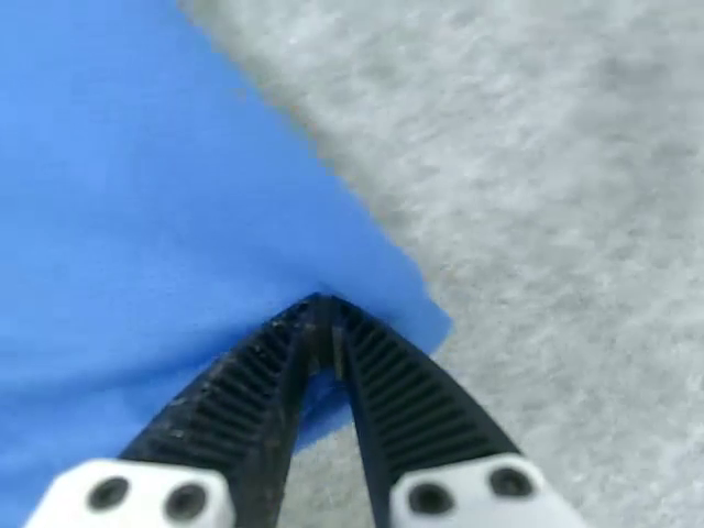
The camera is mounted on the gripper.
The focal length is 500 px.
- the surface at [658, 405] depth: 17.1 cm.
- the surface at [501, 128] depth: 12.3 cm.
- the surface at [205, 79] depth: 10.5 cm.
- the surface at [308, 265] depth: 12.6 cm.
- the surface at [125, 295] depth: 12.1 cm.
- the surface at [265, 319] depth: 12.8 cm.
